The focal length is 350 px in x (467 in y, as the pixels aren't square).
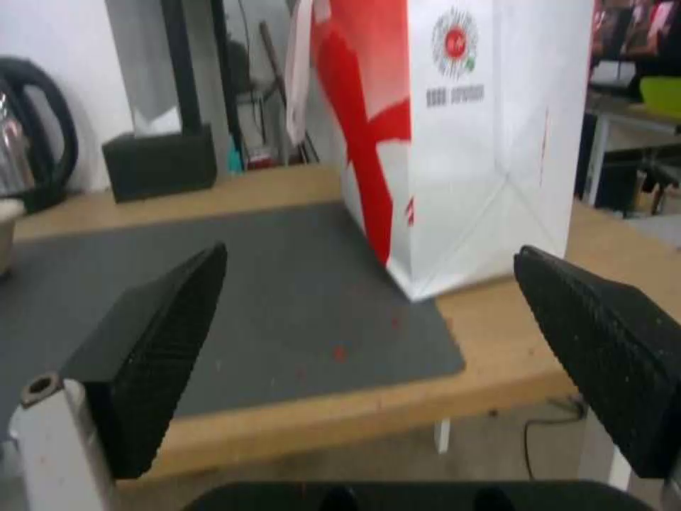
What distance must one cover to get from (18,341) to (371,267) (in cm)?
36.2

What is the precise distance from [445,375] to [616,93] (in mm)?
1626

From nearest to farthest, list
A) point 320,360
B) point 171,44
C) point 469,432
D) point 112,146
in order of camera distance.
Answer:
point 320,360 → point 112,146 → point 171,44 → point 469,432

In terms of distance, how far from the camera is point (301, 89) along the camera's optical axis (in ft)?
1.184

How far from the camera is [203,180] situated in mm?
712

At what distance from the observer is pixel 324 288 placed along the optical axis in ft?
1.211

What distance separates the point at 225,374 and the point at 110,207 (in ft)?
1.803

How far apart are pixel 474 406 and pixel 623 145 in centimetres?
155.7

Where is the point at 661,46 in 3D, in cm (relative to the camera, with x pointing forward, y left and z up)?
(117.2, -110.7, 54.6)

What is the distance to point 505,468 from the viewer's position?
1.132 meters

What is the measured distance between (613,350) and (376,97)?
271mm

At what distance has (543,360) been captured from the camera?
26.0 cm

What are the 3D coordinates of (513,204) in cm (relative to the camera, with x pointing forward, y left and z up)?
(33.3, -16.8, 3.9)

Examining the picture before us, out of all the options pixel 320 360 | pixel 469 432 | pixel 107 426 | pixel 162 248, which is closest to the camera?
pixel 107 426

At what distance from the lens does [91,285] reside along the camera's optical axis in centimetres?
41.4

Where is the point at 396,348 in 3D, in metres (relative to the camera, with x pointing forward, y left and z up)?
(0.282, -0.046, -0.056)

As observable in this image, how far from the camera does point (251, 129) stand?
5.720 feet

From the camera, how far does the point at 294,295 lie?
36.1cm

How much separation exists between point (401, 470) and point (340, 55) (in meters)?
1.080

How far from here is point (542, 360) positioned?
0.260 metres

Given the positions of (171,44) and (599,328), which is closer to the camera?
(599,328)

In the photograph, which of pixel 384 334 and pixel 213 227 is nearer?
pixel 384 334

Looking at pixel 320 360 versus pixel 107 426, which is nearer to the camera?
pixel 107 426
